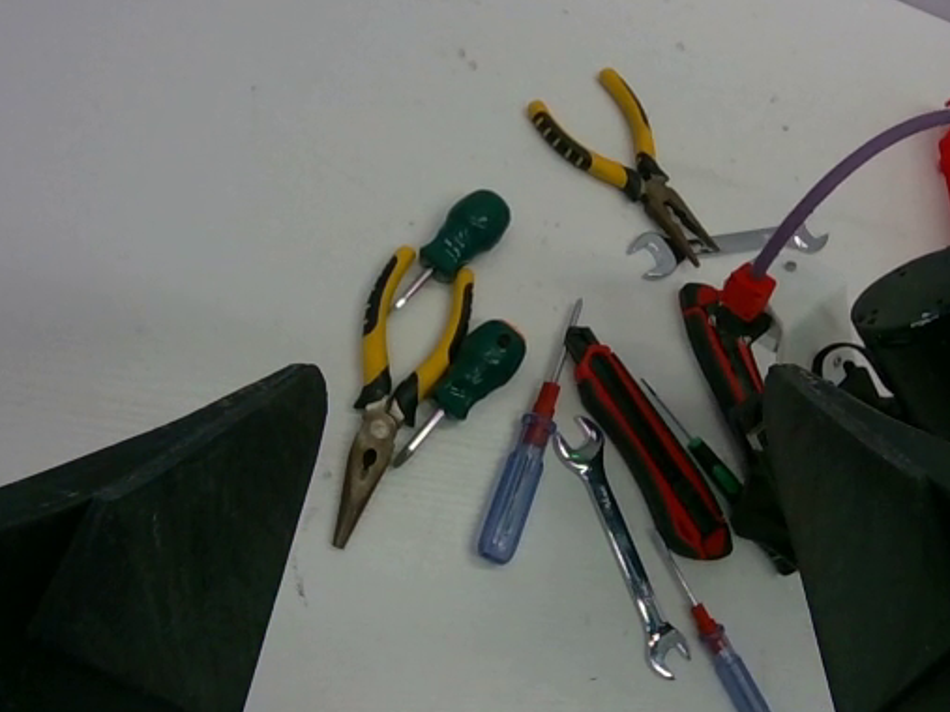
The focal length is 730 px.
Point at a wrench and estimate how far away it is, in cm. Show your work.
Location: (585, 461)
Edge pixels: (580, 446), (670, 650)
Size in pixels = sqrt((670 - 580)^2 + (650 - 446)^2) = 223 px
Actual size: about 12.1 cm
Depth = focal length * actual size / size in pixels = 730 * 12.1 / 223 = 39.6 cm
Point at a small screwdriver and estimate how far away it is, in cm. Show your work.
Location: (514, 495)
Edge pixels: (490, 561), (565, 347)
Size in pixels = sqrt((565 - 490)^2 + (561 - 347)^2) = 227 px
Actual size: about 12.9 cm
Depth = focal length * actual size / size in pixels = 730 * 12.9 / 227 = 41.5 cm
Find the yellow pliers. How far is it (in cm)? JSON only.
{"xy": [643, 180], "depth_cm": 50.0}
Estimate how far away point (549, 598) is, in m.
0.39
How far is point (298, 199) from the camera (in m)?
0.41
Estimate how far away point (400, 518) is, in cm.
37.4
